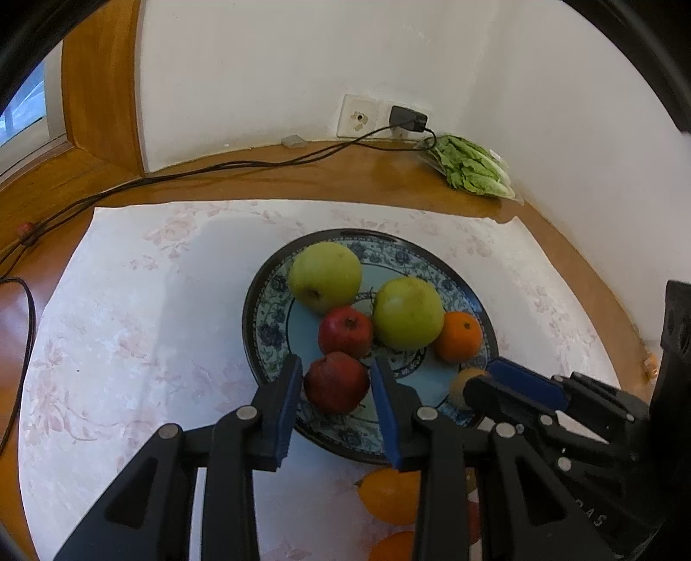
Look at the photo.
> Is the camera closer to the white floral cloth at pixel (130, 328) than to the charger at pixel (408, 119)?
Yes
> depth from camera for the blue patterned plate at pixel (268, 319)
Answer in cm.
15.5 cm
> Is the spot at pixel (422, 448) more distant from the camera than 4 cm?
Yes
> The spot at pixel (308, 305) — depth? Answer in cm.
16.0 cm
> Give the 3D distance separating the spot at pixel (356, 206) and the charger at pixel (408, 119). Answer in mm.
293 mm
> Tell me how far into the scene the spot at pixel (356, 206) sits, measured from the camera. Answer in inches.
11.2 in
